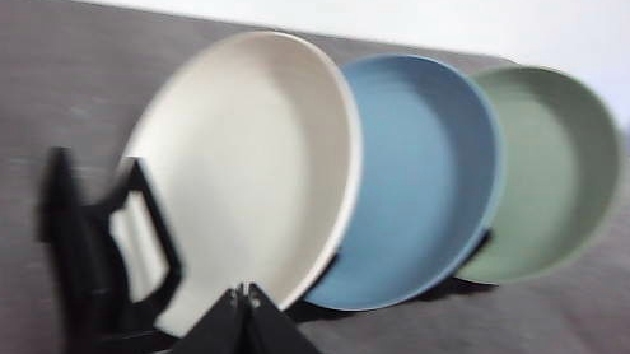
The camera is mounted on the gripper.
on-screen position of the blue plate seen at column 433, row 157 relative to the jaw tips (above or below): above
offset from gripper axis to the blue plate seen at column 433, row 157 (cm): right 13.9; down 5.9
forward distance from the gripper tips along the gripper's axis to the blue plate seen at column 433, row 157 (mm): 305
